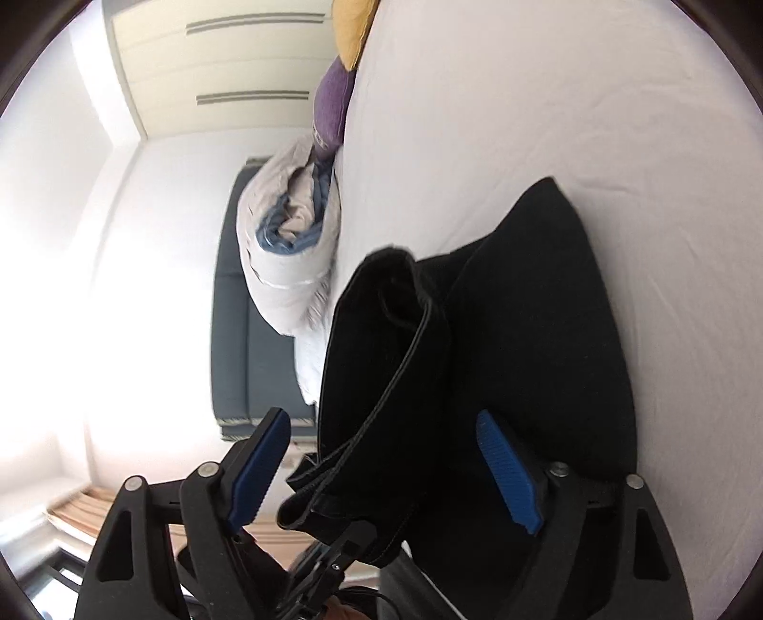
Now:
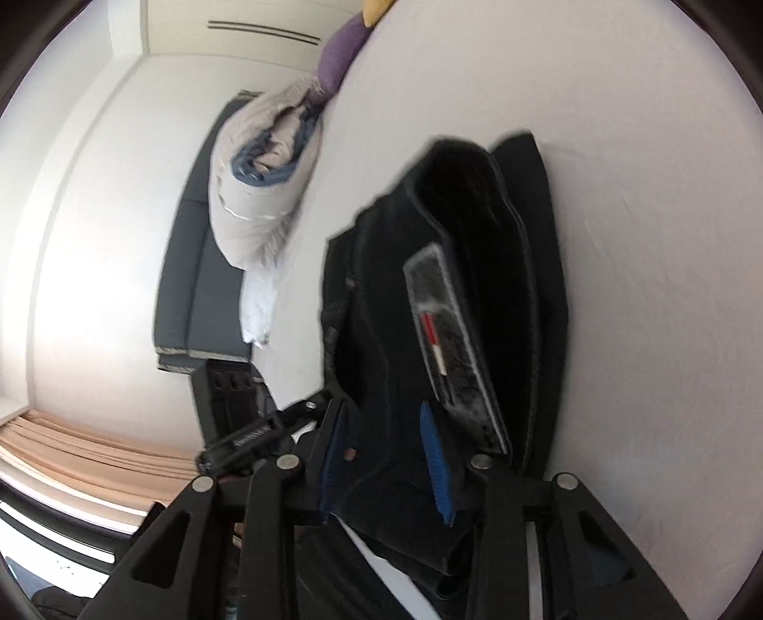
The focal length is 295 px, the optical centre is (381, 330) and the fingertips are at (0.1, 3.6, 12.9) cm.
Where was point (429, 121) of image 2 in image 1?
[445, 165]
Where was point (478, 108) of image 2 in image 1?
[495, 144]
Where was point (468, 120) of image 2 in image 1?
[488, 160]
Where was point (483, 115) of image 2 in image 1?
[504, 152]
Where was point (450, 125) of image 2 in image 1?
[470, 168]
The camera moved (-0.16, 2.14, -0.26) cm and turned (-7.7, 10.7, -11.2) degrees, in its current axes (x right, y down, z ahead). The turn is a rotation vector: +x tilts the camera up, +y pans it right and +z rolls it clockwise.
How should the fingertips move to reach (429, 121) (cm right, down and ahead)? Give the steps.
Match in image 1: (445, 165)
Lens distortion: too large to triangulate
Depth: about 22.3 cm
Right of the camera: about 4.5 cm
Down from the camera: about -19.7 cm
Offset = (right, down, depth) - fingertips = (4.5, -19.7, 22.3) - (0.1, 3.6, 12.9) = (4.4, -23.3, 9.4) cm
Between the fingers? no
